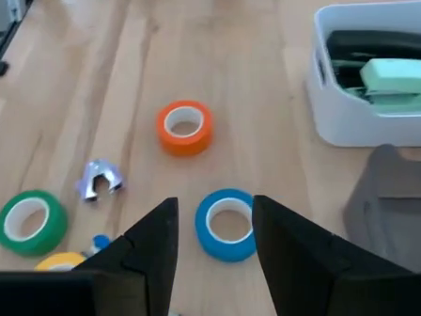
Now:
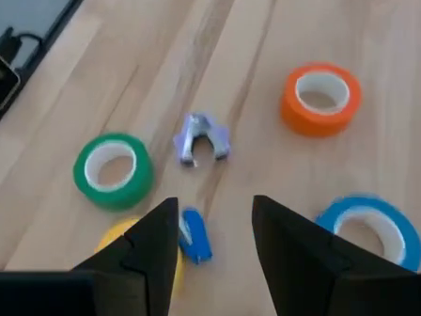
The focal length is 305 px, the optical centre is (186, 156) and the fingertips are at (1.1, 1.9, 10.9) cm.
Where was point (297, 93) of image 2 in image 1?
[166, 126]
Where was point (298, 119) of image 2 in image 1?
[171, 145]
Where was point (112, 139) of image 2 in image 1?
[26, 198]
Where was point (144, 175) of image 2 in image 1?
[56, 220]
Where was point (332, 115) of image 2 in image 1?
[193, 135]
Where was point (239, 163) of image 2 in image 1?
[135, 189]
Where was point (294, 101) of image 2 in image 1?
[164, 132]
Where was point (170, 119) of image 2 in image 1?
[75, 170]
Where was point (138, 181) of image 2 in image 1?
[52, 226]
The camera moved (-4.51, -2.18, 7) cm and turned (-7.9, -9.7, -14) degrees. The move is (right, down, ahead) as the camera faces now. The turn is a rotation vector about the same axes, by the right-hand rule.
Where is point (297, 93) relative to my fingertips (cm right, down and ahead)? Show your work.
Same point in image 1: (166, 126)
Lens distortion: small
Corrected for the turn = (166, 126) rotated by (7.9, 9.7, 14) degrees = (231, 85)
Disparity in x = 231 − 297 = -66 px
Pixels from centre = 231 − 186 = 45 px
Depth = (focal length × move right − pixels from centre × move ahead) ÷ disparity = (305 × (-4.51) − 45 × 7) ÷ (-66) = (-1375.55 − 315) ÷ (-66) = -1690.55 ÷ (-66) = 25.6 cm
Right of the camera = (x − centre x) × depth ÷ focal length = (297 − 186) × 25.6 ÷ 305 = 9.3 cm
Down from the camera = (y − centre y) × depth ÷ focal length = (93 − 156) × 25.6 ÷ 305 = -5.3 cm
From the fingertips = (right, down, depth) − fingertips = (9.3, -5.3, 25.6) − (1.1, 1.9, 10.9) = (8.2, -7.2, 14.7) cm
Is that point where the fingertips would close? no
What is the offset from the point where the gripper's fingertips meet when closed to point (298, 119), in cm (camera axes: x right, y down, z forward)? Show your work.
Same point in image 1: (171, 145)
Lens distortion: small
Corrected for the turn = (171, 145) rotated by (7.9, 9.7, 14) degrees = (231, 105)
Disparity in x = 231 − 298 = -67 px
Pixels from centre = 231 − 186 = 45 px
Depth = (focal length × move right − pixels from centre × move ahead) ÷ disparity = (305 × (-4.51) − 45 × 7) ÷ (-67) = (-1375.55 − 315) ÷ (-67) = -1690.55 ÷ (-67) = 25.2 cm
Right of the camera = (x − centre x) × depth ÷ focal length = (298 − 186) × 25.2 ÷ 305 = 9.3 cm
Down from the camera = (y − centre y) × depth ÷ focal length = (119 − 156) × 25.2 ÷ 305 = -3.1 cm
From the fingertips = (right, down, depth) − fingertips = (9.3, -3.1, 25.2) − (1.1, 1.9, 10.9) = (8.2, -5.0, 14.3) cm
Is that point where the fingertips would close? no
